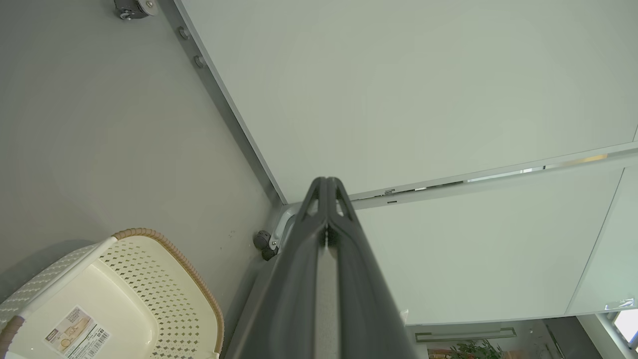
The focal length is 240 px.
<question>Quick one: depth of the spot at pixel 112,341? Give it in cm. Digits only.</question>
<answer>41.5</answer>
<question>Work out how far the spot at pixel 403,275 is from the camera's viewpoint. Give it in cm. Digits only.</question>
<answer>120.6</answer>
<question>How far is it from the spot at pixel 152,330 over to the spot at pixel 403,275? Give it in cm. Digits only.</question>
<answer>106.4</answer>
